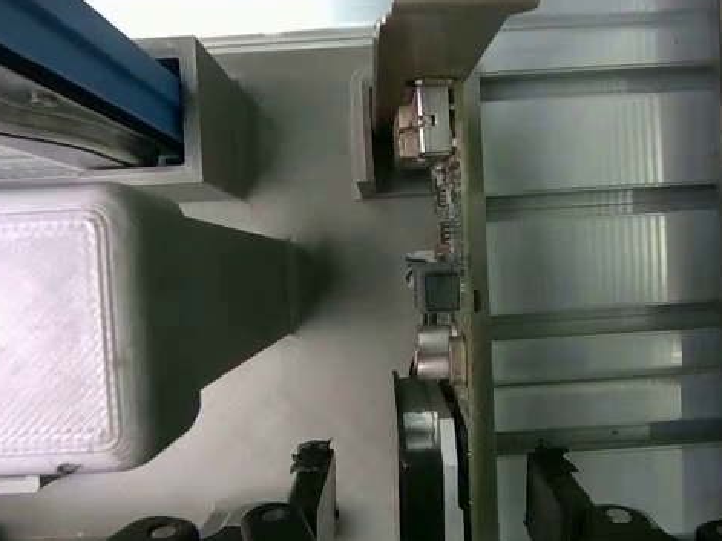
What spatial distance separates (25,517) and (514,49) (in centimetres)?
22.5

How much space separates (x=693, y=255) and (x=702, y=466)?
7.2cm

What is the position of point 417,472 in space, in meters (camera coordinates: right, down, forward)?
(0.012, 0.042, 0.123)

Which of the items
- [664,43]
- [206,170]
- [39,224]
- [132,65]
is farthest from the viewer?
[664,43]

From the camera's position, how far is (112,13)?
0.686 feet

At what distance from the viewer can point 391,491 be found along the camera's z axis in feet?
0.652

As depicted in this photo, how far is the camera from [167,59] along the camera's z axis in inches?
6.31

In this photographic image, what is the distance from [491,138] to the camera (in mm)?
200

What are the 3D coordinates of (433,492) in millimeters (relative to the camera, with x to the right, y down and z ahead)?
(15, 46, 122)

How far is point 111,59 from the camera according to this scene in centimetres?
12.5

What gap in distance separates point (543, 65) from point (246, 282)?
133 millimetres

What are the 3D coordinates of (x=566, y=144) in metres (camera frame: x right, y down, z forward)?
(0.069, -0.042, 0.198)

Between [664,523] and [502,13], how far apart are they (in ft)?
0.619

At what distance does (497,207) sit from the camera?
20.1cm

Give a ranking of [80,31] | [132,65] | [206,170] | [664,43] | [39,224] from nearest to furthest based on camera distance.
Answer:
[39,224] → [80,31] → [132,65] → [206,170] → [664,43]

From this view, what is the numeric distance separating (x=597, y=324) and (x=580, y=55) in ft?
0.294

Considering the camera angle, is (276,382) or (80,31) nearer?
(80,31)

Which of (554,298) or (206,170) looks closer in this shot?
(206,170)

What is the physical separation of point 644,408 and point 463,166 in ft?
0.424

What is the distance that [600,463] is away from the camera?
0.200 meters

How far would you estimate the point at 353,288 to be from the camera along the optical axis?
19.9cm

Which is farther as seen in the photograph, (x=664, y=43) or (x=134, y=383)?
(x=664, y=43)

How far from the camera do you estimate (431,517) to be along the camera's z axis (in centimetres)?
12.3
